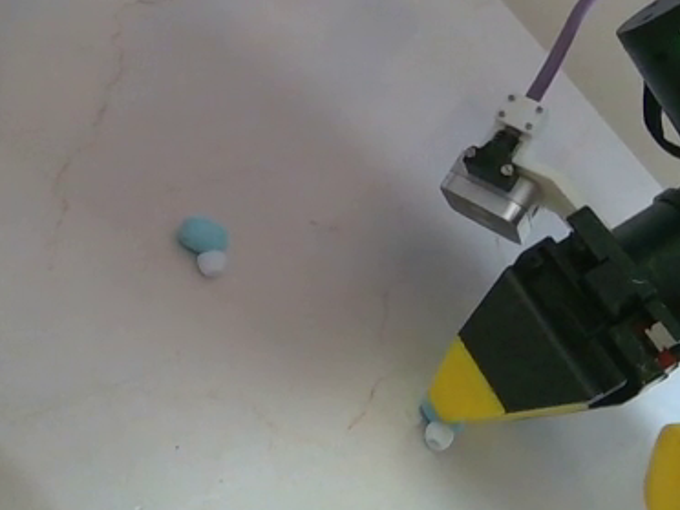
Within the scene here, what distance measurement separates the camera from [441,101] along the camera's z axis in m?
0.525

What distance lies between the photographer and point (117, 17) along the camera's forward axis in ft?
1.210

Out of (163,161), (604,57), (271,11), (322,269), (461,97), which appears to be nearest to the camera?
(163,161)

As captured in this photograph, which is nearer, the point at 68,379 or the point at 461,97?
the point at 68,379

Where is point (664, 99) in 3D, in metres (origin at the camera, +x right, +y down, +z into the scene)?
(0.128, -0.062, 0.291)

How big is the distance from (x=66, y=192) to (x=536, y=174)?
20.5cm

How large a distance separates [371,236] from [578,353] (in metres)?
0.135

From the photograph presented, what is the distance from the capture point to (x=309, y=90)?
436 millimetres

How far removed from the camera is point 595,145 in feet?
2.101

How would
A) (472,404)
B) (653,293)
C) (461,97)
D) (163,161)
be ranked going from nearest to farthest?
1. (653,293)
2. (472,404)
3. (163,161)
4. (461,97)

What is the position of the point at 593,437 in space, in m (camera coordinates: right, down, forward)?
(0.133, 0.096, 0.402)

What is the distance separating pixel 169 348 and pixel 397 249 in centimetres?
15.7

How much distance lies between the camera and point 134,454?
24.7 centimetres

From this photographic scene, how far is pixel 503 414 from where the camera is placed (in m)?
0.298

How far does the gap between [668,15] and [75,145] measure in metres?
0.245

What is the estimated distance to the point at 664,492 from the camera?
0.097 m

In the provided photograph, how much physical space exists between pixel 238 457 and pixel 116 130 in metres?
0.158

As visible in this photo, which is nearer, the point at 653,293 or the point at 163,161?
the point at 653,293

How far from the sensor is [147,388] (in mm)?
264

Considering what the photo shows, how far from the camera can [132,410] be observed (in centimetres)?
25.5

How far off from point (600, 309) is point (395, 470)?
0.106 metres

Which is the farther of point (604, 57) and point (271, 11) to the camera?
point (604, 57)

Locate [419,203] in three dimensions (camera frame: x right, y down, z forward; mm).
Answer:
(47, -31, 433)
